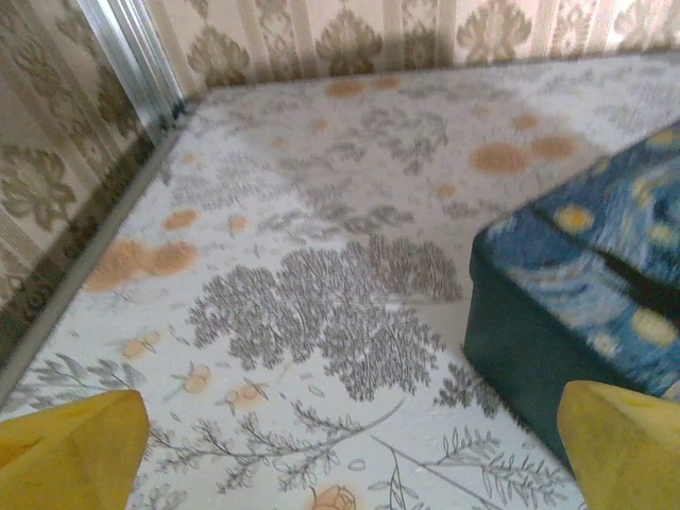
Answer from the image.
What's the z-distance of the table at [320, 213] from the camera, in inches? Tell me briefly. The range from the camera to the table at [320, 213] is 11.3 inches.
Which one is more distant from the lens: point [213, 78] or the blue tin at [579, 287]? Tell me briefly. Of point [213, 78] and the blue tin at [579, 287], the one sitting further away is point [213, 78].
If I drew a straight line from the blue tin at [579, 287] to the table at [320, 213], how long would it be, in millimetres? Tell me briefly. Between the blue tin at [579, 287] and the table at [320, 213], the distance is 185 millimetres.
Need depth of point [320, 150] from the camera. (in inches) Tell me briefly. The estimated depth of point [320, 150] from the camera is 13.4 inches.
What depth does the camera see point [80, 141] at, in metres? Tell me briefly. Measured from the camera, point [80, 141] is 0.374 metres away.
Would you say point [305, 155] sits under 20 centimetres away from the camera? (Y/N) N
